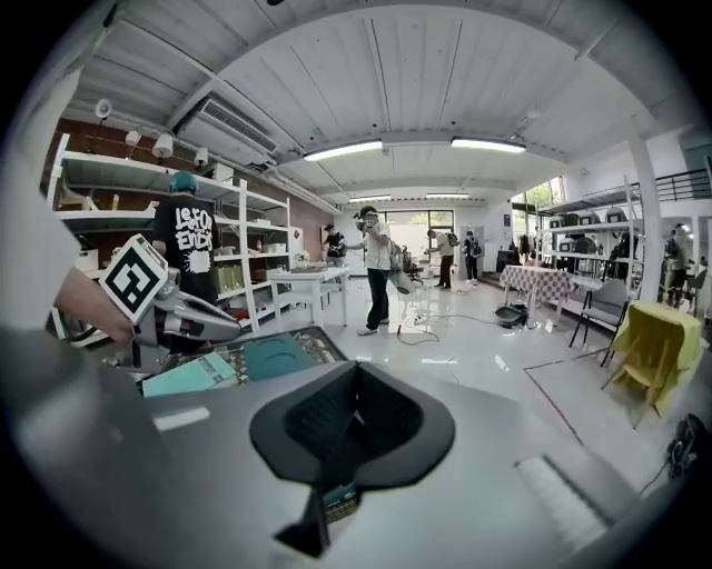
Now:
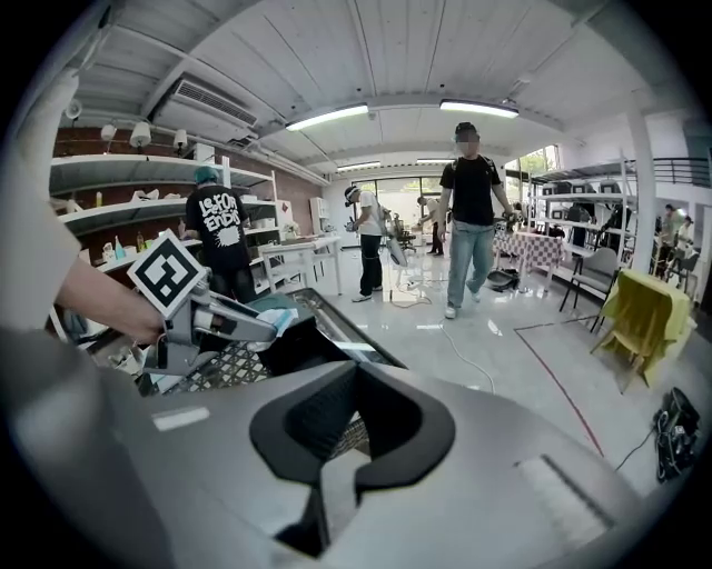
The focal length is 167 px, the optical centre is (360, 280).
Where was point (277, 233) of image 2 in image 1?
[287, 259]
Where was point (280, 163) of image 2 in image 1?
[296, 191]
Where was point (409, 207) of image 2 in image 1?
[418, 240]
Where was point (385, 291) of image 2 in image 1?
[391, 325]
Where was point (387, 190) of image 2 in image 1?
[396, 222]
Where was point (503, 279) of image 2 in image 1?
[512, 315]
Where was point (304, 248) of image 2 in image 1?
[312, 278]
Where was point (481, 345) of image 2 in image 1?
[489, 386]
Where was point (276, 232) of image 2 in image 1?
[286, 258]
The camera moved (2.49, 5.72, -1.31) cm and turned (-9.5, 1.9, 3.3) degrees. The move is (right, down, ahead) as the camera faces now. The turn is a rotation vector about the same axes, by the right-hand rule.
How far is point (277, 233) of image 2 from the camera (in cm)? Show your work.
In image 1: (287, 259)
Lens distortion: small
Without the rotation = (287, 259) rotated by (9.5, -1.9, -3.3) degrees = (276, 234)
Parallax in x = 276 − 277 = -1 px, too small to triangulate
Estimated depth ≈ 272.3 cm
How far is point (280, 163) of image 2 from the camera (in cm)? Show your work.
In image 1: (296, 191)
Lens distortion: too large to triangulate
Estimated depth ≈ 306.3 cm
